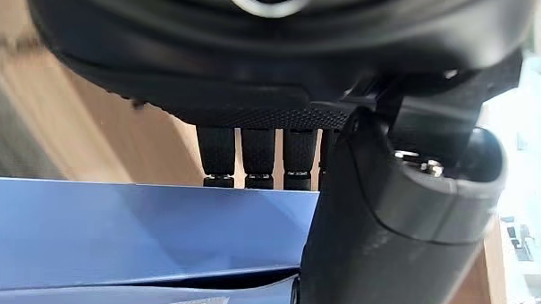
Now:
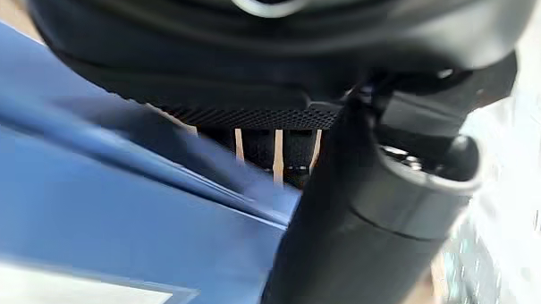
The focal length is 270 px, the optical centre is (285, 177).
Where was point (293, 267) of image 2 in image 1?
on the gripper
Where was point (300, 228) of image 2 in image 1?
on the gripper
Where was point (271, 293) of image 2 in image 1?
on the gripper
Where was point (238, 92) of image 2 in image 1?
on the gripper
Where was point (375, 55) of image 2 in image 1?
on the gripper
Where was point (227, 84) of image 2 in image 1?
on the gripper
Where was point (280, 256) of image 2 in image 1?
on the gripper
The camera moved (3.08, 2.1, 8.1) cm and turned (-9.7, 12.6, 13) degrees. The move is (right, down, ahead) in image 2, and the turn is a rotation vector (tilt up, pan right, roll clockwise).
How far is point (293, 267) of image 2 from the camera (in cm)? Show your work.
Match in image 1: it moves with the camera, so can't triangulate
Depth ≈ 7.6 cm
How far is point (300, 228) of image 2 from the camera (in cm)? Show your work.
Match in image 1: it moves with the camera, so can't triangulate
Depth ≈ 7.3 cm
